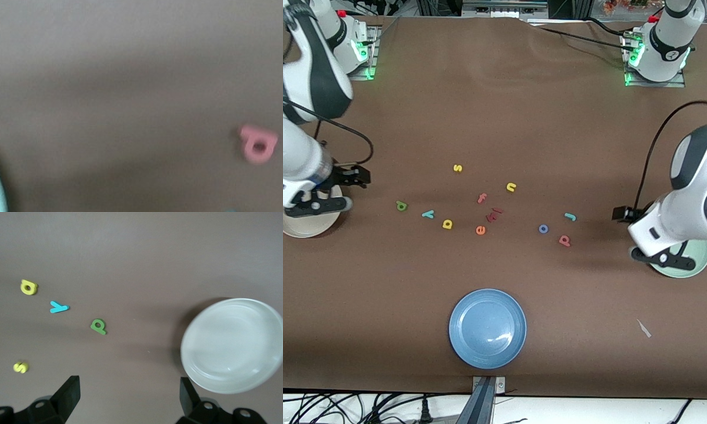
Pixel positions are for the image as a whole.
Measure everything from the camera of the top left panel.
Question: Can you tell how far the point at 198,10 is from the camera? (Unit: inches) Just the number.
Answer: 12.9

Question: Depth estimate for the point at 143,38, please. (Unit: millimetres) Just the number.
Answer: 326

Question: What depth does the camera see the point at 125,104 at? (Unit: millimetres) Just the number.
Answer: 333

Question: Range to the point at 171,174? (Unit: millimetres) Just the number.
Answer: 348

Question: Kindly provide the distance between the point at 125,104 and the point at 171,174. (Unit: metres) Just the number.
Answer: 0.070

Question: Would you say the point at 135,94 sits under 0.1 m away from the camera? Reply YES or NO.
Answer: NO

